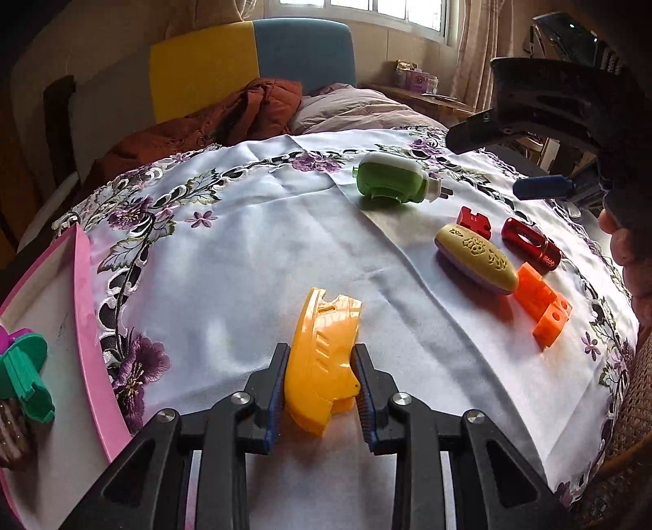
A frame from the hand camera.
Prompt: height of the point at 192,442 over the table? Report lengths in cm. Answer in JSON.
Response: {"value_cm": 4.1}

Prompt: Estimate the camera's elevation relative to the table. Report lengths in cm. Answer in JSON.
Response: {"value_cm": 12.0}

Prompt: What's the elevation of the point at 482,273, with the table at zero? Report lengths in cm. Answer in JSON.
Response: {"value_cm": 1.6}

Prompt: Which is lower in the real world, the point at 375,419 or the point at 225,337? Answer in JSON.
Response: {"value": "point at 225,337"}

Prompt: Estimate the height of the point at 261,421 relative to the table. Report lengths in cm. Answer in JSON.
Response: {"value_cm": 4.0}

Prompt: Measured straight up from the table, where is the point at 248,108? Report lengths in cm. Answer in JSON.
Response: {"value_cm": 2.2}

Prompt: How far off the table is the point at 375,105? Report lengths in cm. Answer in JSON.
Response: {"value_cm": 2.8}

